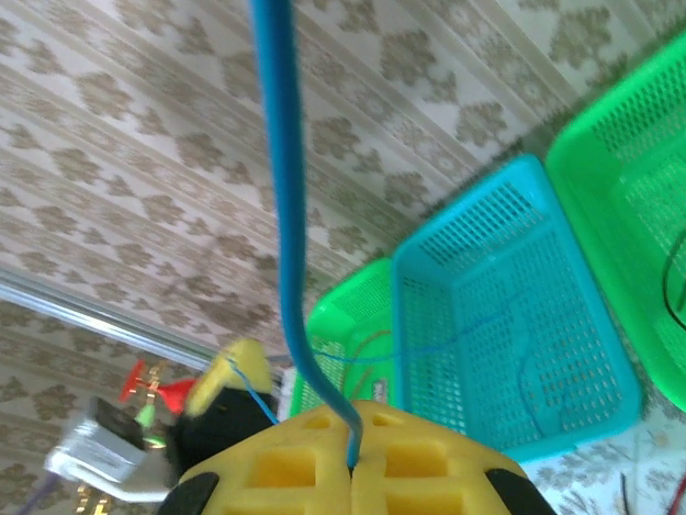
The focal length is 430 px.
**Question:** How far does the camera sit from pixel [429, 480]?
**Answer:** About 2.4 in from the camera.

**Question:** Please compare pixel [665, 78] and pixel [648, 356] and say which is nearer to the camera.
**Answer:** Going with pixel [648, 356].

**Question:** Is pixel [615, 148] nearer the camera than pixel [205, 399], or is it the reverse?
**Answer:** Pixel [205, 399].

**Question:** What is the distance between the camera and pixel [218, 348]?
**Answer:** It's 39.7 in away.

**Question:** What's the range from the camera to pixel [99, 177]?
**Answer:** Close to 25.7 in.

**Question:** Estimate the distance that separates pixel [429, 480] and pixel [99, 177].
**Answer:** The distance is about 28.4 in.

